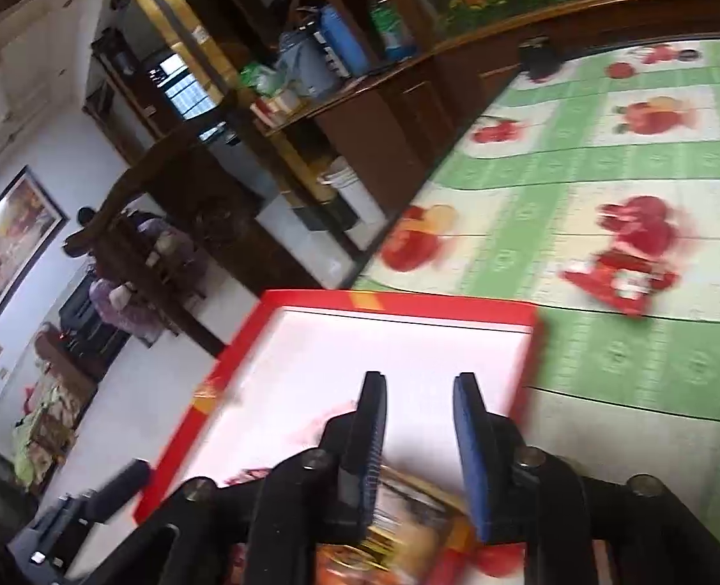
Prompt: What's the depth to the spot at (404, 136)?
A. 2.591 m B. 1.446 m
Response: B

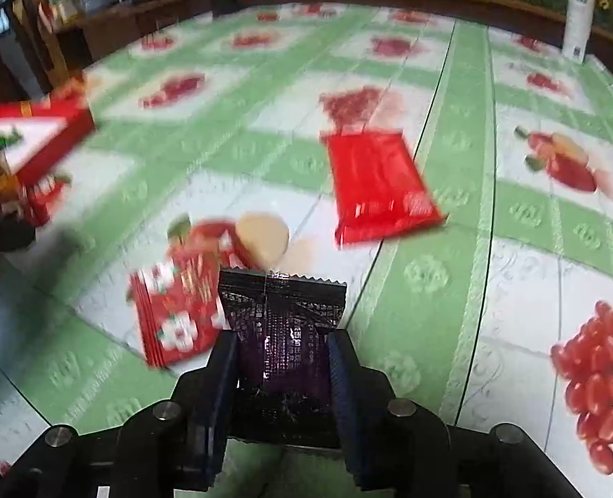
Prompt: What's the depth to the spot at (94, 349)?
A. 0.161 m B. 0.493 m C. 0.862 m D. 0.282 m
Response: A

